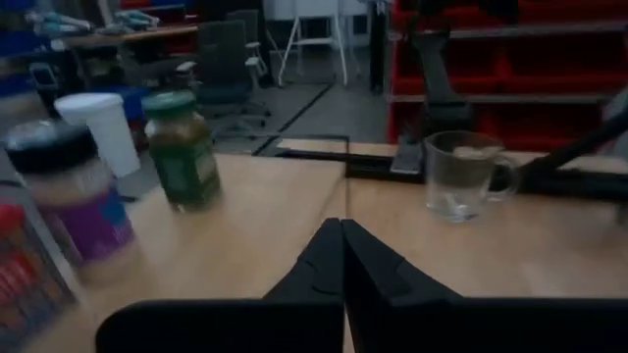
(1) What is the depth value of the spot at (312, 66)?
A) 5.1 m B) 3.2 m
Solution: A)
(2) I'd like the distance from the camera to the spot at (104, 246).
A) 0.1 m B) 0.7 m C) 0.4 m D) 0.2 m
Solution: D)
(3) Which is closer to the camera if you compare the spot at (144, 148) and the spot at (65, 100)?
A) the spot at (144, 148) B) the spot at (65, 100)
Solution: B)
